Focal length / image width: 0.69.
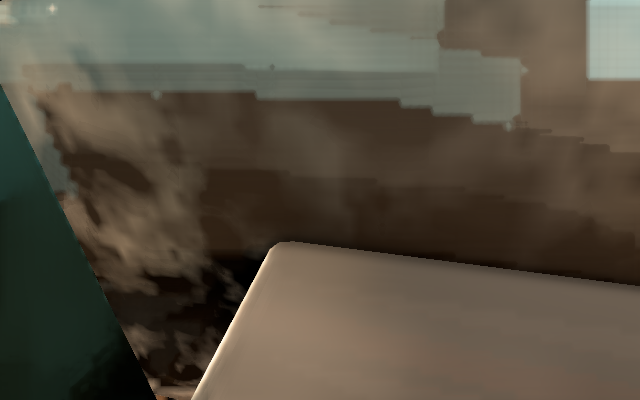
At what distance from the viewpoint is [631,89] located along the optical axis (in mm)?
141

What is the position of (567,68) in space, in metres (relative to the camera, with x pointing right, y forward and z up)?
(0.079, 0.143, 0.042)

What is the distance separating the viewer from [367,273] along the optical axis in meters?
0.20

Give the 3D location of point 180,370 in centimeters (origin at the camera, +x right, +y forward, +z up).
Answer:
(-10.1, 32.4, -12.3)

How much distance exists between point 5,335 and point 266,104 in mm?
123

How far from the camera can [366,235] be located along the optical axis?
0.671 feet

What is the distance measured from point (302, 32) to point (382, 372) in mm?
123

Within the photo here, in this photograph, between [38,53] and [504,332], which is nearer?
[504,332]

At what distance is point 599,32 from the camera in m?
0.14

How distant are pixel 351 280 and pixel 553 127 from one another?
0.323 ft

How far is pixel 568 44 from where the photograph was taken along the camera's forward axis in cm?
13.9

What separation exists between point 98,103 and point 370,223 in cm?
13.3

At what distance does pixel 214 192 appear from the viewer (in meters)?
0.21

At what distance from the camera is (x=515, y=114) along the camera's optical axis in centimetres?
15.5

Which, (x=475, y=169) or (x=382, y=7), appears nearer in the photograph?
(x=382, y=7)

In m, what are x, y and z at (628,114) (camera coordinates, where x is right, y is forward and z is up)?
(0.100, 0.146, 0.028)

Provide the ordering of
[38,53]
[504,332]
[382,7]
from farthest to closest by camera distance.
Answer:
1. [38,53]
2. [504,332]
3. [382,7]

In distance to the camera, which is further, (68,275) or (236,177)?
(236,177)

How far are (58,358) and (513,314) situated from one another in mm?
180

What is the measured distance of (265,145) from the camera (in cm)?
19.0

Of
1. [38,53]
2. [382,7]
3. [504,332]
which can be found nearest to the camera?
[382,7]

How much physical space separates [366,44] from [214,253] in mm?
138

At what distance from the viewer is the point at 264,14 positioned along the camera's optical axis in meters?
0.16
